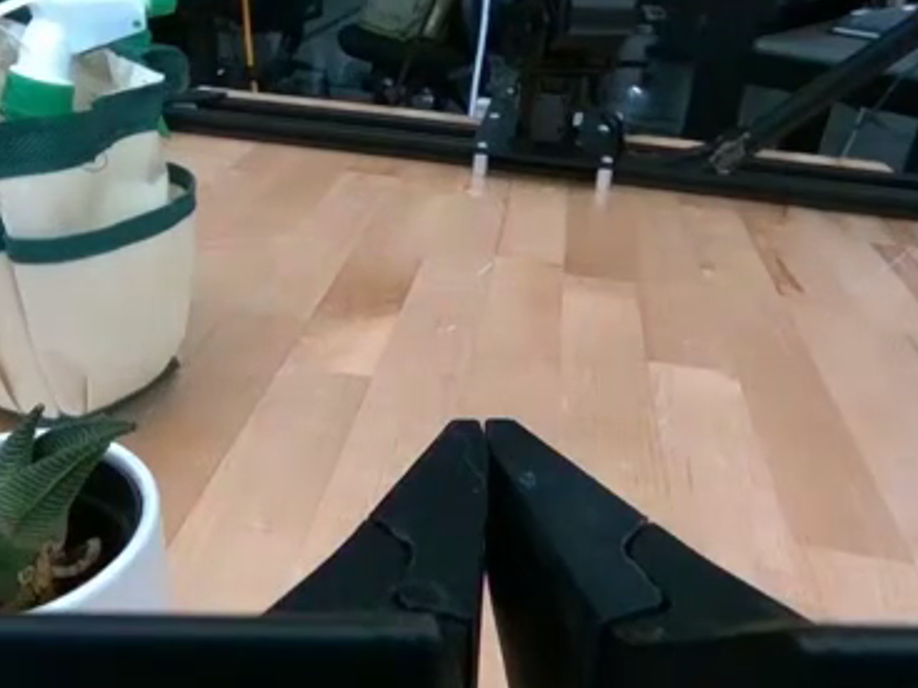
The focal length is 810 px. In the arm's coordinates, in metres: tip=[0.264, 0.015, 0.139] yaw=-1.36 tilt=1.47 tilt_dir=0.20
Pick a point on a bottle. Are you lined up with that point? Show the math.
Bottle: at (86, 16)
Going straight down, the gripper lands: below the picture
Gap right in the picture ≈ -0.130 m
Gap up in the picture ≈ 0.226 m
Picture right, in the arm's axes = (cos(yaw), sin(yaw)) = (cos(-1.36), sin(-1.36)) = (0.209, -0.978)
Picture up, in the arm's axes = (-sin(yaw), cos(yaw)) = (0.978, 0.209)
Move = gap right * picture right + gap up * picture up = -0.130 * (0.209, -0.978) + 0.226 * (0.978, 0.209) = (0.194, 0.174) m
Goal = tip + move = (0.264, 0.015) + (0.194, 0.174) = (0.458, 0.189) m
Length of the move = sqrt(0.194^2 + 0.174^2) = 0.261 m
Lined up (within 0.02 m)? 0.261 >= 0.02, so no
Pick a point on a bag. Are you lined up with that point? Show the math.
Bag: at (13, 226)
Going straight down, the gripper lands: below the picture
Gap right in the picture ≈ -0.140 m
Gap up in the picture ≈ 0.170 m
Picture right, in the arm's axes = (cos(yaw), sin(yaw)) = (cos(-1.36), sin(-1.36)) = (0.209, -0.978)
Picture up, in the arm's axes = (-sin(yaw), cos(yaw)) = (0.978, 0.209)
Move = gap right * picture right + gap up * picture up = -0.140 * (0.209, -0.978) + 0.170 * (0.978, 0.209) = (0.137, 0.172) m
Goal = tip + move = (0.264, 0.015) + (0.137, 0.172) = (0.401, 0.187) m
Length of the move = sqrt(0.137^2 + 0.172^2) = 0.220 m
Lined up (within 0.02 m)? 0.220 >= 0.02, so no
